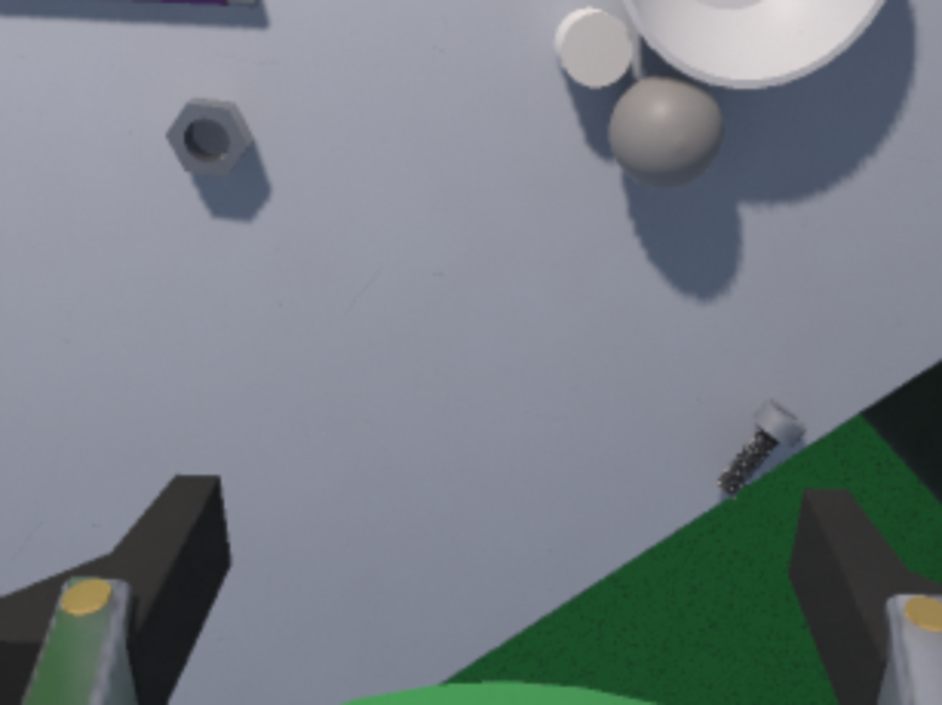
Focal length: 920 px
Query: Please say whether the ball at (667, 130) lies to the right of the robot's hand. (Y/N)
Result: Y
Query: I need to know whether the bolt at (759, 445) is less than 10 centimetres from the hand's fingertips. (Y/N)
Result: N
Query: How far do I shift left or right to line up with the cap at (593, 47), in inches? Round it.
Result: right: 1 inch
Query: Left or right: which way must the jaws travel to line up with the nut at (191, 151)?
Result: left
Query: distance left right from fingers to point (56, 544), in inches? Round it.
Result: left: 8 inches
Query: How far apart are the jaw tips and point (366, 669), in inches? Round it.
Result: approx. 15 inches
